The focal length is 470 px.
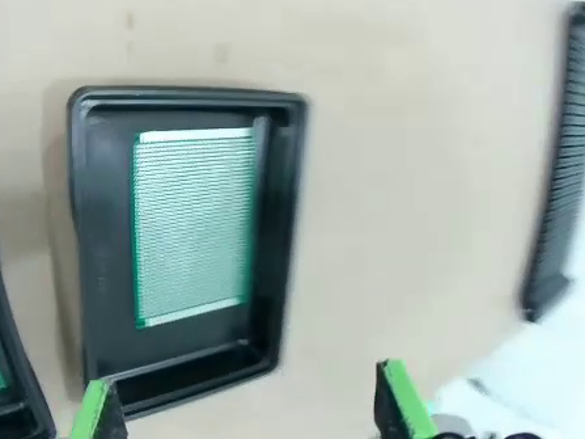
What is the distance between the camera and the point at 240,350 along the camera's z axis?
0.321m

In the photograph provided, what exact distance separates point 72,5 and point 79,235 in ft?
0.374

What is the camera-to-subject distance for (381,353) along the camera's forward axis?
1.492ft

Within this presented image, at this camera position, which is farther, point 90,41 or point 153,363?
point 153,363

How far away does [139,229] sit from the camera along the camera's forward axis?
0.837 ft

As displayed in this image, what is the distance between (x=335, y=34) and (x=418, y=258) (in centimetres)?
23.4

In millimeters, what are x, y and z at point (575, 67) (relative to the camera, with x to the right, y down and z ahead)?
(392, -211, 551)

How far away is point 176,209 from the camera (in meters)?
0.267

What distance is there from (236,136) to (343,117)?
90mm

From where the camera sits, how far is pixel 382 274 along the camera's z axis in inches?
16.36

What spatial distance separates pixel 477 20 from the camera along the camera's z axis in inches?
15.89

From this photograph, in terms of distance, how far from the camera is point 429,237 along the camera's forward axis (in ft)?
1.467

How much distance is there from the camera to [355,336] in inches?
16.39

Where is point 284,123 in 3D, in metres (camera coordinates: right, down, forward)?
(-0.004, -0.057, 0.277)

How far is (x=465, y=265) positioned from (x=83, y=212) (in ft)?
1.407

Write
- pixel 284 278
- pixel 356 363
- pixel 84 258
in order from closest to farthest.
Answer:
pixel 84 258
pixel 284 278
pixel 356 363

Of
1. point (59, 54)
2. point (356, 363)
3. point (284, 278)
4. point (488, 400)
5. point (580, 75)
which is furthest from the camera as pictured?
point (488, 400)

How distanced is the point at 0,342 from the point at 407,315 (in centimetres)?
37.3

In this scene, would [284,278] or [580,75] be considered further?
[580,75]

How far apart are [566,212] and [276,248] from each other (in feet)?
1.882

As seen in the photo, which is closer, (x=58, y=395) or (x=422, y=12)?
(x=58, y=395)

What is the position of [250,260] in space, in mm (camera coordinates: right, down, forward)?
(-28, 27, 312)

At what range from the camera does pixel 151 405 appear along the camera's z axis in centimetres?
26.5
